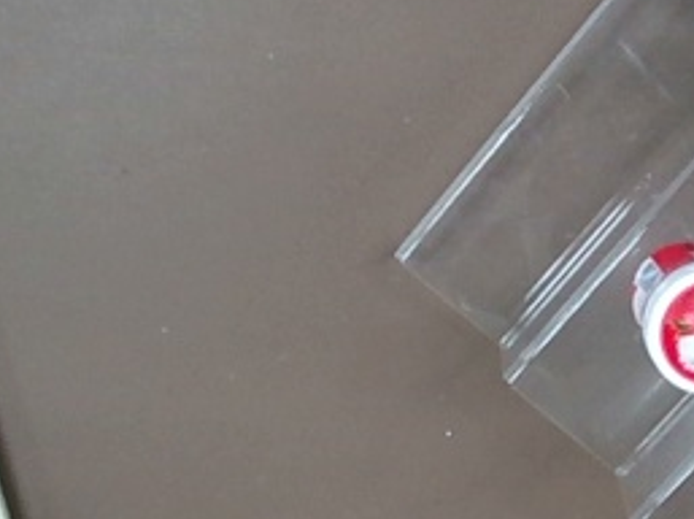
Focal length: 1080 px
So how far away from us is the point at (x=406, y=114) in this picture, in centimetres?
57.7 cm.

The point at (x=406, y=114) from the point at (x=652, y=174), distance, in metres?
0.133 m.

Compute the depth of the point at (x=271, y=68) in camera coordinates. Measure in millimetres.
583 mm.

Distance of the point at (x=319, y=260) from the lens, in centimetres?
59.8 cm.

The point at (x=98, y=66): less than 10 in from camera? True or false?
False.

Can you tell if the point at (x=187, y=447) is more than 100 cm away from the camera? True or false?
False.

